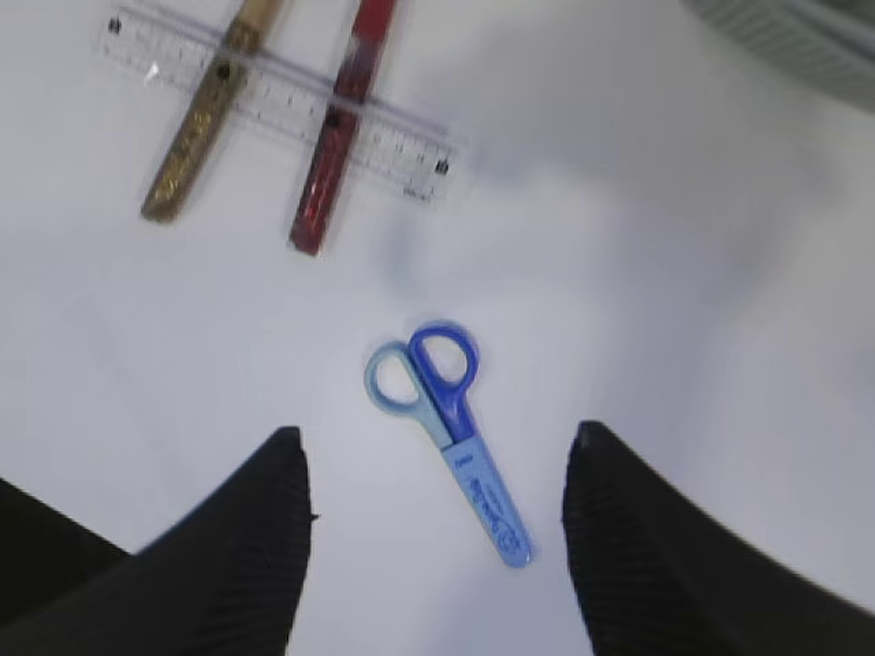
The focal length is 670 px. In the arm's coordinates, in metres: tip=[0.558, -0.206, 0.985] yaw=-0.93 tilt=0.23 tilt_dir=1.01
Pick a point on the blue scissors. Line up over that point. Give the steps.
Blue scissors: pixel (442, 410)
Spot straight below the gripper: (461, 273)
Offset right in the image: about -0.009 m
Offset up in the image: about -0.062 m
Image right, in the arm's axes = (cos(yaw), sin(yaw)) = (cos(-0.93), sin(-0.93)) = (0.598, -0.802)
Image up, in the arm's axes = (-sin(yaw), cos(yaw)) = (0.802, 0.598)
Move = offset right * image right + offset up * image up = -0.009 * (0.598, -0.802) + (-0.062) * (0.802, 0.598) = (-0.055, -0.030) m
New position = tip + move = (0.558, -0.206) + (-0.055, -0.030) = (0.503, -0.236) m
Length of the move = sqrt((-0.055)^2 + (-0.030)^2) = 0.063 m
Lined up before moving (within 0.02 m)? 0.063 >= 0.02, so no
